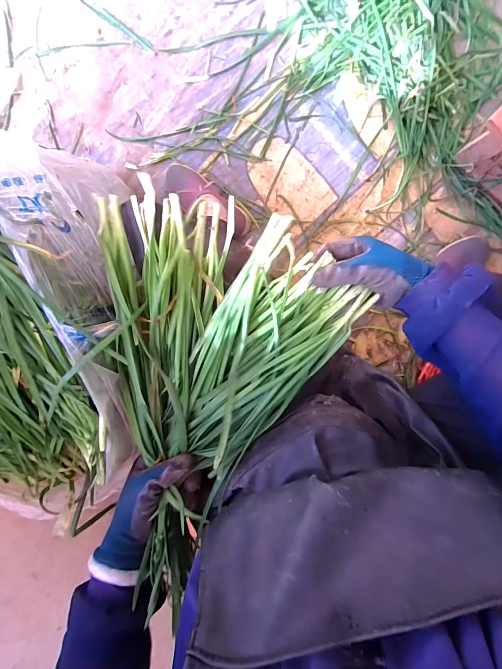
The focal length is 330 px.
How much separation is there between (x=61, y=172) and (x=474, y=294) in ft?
1.97

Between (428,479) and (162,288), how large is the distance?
0.31 meters

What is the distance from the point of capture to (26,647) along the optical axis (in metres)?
0.57

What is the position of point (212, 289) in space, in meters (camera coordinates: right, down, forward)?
(-0.045, -0.052, 0.374)

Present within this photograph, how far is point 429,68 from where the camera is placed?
2.050ft

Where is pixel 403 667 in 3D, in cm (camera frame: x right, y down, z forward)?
(8.0, 17.6, 17.2)

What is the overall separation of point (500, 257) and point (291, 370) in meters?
0.64

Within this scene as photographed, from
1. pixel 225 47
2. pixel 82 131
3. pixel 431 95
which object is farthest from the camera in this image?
pixel 82 131

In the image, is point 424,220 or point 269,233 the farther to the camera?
point 424,220

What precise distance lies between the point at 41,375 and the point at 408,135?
783 mm

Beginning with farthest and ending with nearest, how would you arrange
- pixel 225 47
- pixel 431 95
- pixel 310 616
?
1. pixel 225 47
2. pixel 431 95
3. pixel 310 616

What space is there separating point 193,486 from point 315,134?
739 millimetres

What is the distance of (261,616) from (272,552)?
0.04 metres

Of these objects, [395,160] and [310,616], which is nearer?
[310,616]

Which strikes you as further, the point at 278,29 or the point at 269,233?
the point at 278,29

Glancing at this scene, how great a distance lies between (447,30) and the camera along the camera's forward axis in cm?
64.7

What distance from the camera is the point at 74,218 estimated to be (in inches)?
17.87

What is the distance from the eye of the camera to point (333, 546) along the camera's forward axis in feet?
0.77

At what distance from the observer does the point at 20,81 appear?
82.1 centimetres

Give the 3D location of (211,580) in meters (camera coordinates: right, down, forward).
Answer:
(-0.030, 0.188, 0.249)

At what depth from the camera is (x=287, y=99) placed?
71.2 centimetres

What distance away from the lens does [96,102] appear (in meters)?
0.80

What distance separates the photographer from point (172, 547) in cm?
38.3
